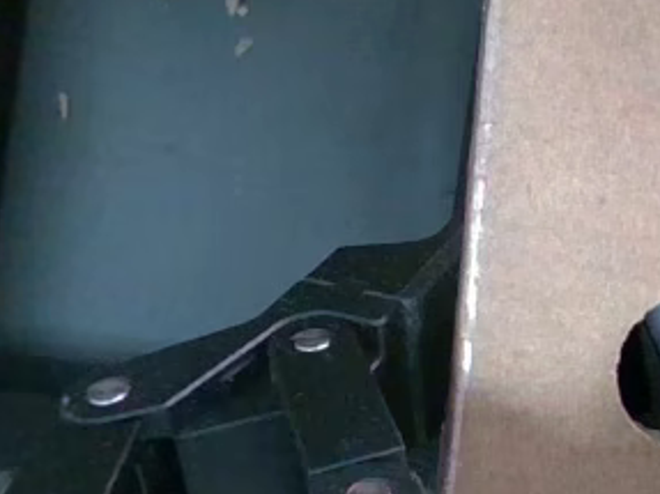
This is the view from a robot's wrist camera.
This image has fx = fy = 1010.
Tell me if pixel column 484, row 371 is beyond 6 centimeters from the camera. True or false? true
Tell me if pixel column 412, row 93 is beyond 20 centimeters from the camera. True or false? true
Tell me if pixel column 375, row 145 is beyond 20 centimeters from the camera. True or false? true
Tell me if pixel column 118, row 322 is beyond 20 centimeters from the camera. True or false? true
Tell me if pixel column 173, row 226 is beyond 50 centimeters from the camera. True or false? false
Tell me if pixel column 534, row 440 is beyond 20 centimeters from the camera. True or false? false
